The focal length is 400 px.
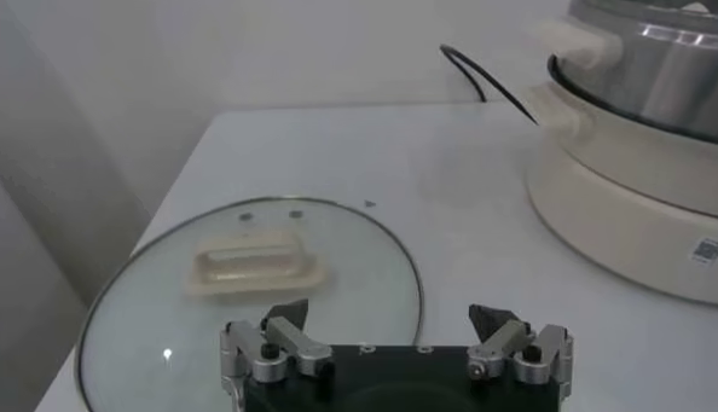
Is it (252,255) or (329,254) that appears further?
(329,254)

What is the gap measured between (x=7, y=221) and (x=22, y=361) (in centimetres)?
21.4

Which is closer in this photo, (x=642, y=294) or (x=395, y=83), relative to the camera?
(x=642, y=294)

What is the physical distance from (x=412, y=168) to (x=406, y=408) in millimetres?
398

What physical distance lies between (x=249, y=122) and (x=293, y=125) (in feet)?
0.228

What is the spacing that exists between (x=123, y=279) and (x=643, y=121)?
0.444m

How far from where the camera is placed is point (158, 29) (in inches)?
22.66

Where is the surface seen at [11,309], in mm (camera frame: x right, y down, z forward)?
(-521, 156, 599)

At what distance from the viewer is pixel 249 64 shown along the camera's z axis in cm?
60.9

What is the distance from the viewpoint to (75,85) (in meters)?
0.616

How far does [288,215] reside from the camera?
0.423 metres

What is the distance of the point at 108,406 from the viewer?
0.267 metres

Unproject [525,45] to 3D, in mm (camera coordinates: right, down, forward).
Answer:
(252, -243, 599)

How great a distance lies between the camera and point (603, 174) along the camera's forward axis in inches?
12.79

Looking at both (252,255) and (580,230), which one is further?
(580,230)

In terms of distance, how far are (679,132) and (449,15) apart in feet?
1.267

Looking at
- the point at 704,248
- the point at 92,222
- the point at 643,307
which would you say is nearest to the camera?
the point at 704,248

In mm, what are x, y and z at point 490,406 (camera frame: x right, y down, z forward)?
(43, 65, 126)

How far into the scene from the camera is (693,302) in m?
0.330

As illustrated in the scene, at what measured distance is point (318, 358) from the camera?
5.58 inches

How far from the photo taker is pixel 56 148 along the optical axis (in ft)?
2.222

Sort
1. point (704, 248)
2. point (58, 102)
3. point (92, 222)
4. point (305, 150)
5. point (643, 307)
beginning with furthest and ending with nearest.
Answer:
point (92, 222)
point (58, 102)
point (305, 150)
point (643, 307)
point (704, 248)

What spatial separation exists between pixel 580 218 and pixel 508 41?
35.0 centimetres
